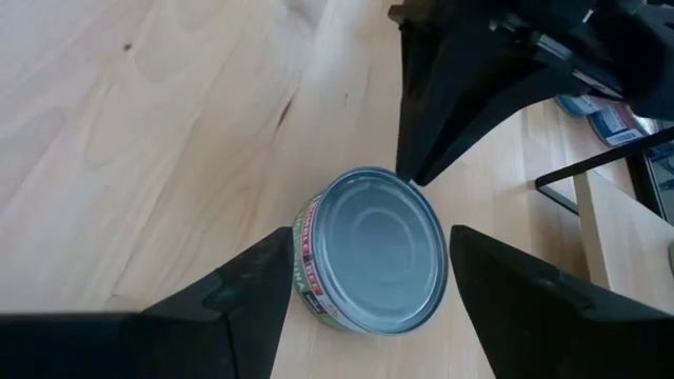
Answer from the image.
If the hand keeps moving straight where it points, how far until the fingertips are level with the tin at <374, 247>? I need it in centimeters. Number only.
5.3
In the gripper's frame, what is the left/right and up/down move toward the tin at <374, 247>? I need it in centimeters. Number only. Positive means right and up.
[0.8, -3.0]
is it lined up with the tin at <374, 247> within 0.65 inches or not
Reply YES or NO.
NO.
